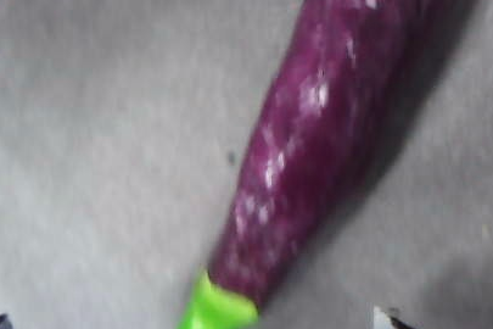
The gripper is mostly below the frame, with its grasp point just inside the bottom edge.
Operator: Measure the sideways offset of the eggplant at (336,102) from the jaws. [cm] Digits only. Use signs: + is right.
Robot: 3.7
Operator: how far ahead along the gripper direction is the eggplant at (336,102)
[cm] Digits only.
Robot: 3.2
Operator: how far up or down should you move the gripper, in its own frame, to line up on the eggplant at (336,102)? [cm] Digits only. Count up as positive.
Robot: 4.9
